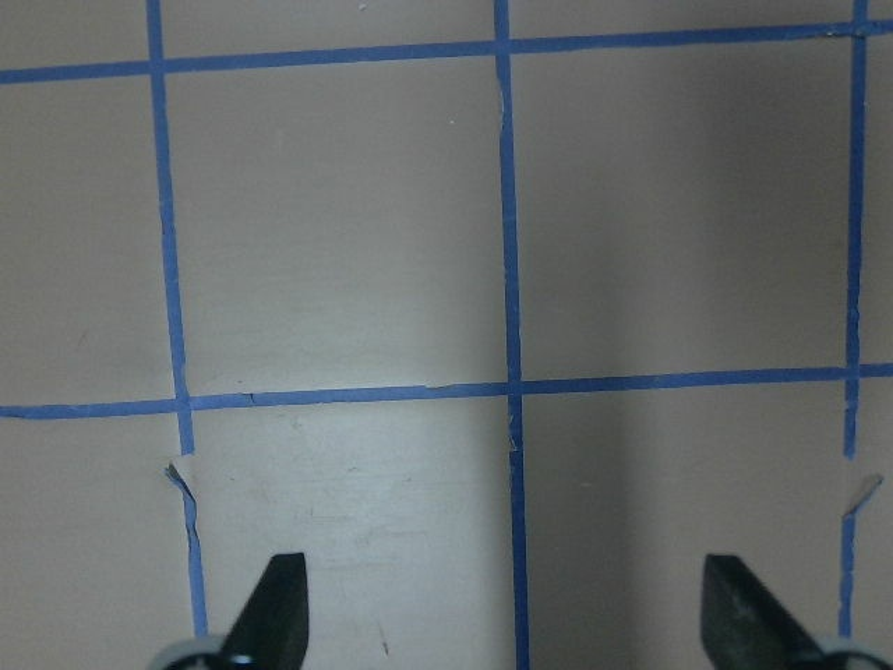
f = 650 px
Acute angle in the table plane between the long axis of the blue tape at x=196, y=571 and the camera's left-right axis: 83°
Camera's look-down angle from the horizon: 83°
